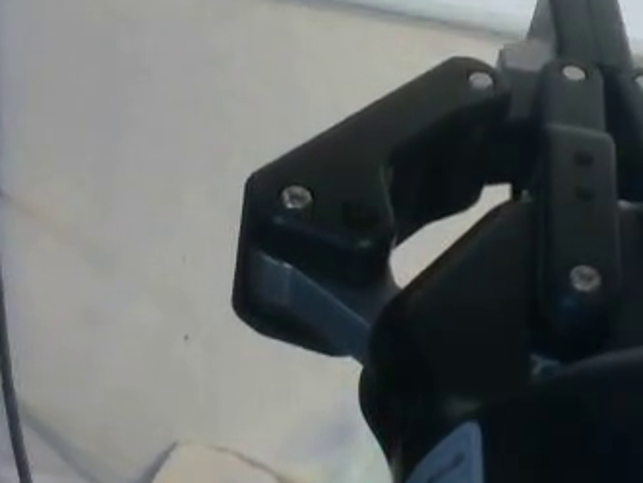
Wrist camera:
Question: From this vantage point, how far off is point column 2, row 470? In millimeters, please. Reply in plain English.
Answer: The range from the camera to point column 2, row 470 is 918 mm.

Question: camera to point column 31, row 379 distance pls
In millimeters, please. Reply in plain English.
Answer: In camera coordinates, point column 31, row 379 has a depth of 842 mm.

Question: Tell me: point column 585, row 458 or point column 161, row 113, which is nearer the camera? Reply in plain English.
Answer: In this photo, of point column 585, row 458 and point column 161, row 113, the one closer to the camera is point column 585, row 458.

Question: Camera-to-point column 161, row 206 range? In millimeters, please. Reply in plain English.
Answer: Point column 161, row 206 has a depth from the camera of 721 mm.

